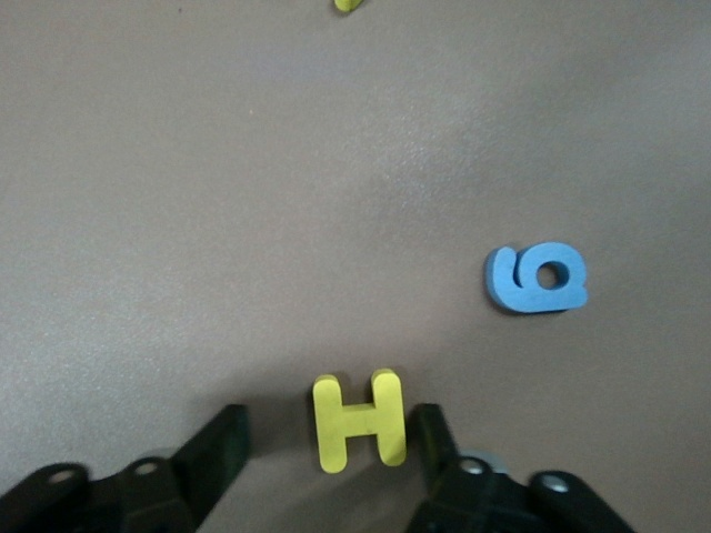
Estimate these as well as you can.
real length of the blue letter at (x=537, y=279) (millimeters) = 34
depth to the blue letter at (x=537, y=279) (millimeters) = 150
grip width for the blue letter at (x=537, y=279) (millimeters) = 23
